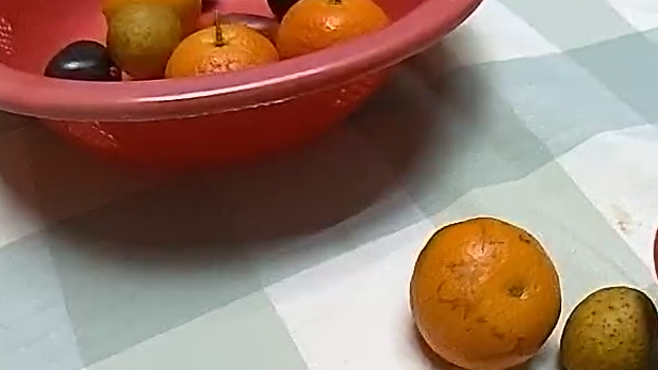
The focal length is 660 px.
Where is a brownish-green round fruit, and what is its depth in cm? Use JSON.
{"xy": [610, 331], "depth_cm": 15.5}
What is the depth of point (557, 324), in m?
0.177
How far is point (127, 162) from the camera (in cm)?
18.5
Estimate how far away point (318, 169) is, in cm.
20.1
